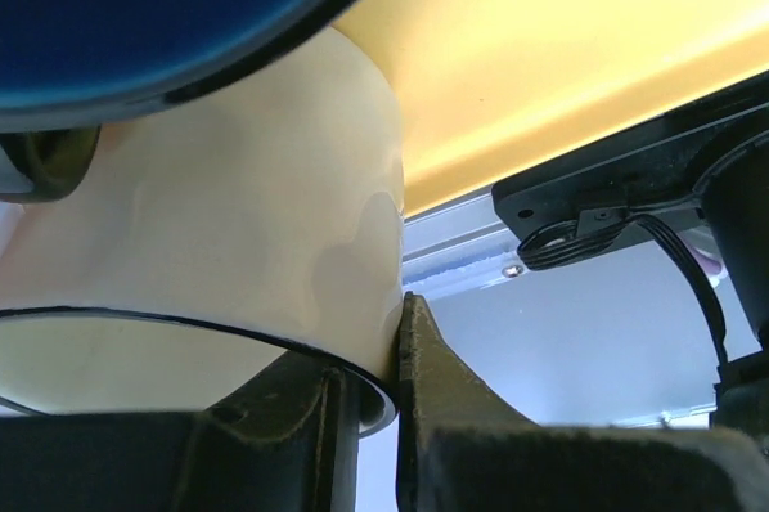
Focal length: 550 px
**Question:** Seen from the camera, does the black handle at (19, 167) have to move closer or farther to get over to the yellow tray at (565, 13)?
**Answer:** farther

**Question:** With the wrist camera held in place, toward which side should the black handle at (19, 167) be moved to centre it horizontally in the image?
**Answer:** right

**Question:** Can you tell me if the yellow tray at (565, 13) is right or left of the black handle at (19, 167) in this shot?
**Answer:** right

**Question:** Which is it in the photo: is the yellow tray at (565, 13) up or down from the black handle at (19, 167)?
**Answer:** up

